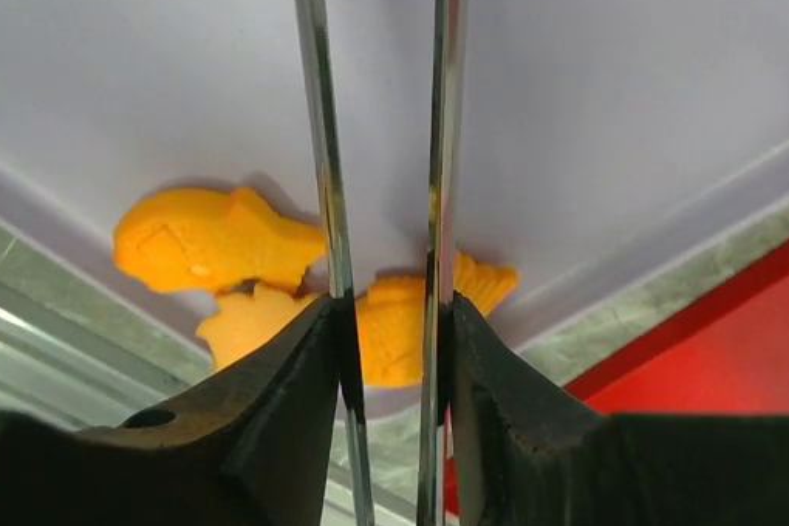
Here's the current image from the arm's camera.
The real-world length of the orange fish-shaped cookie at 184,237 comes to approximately 5.9 centimetres.
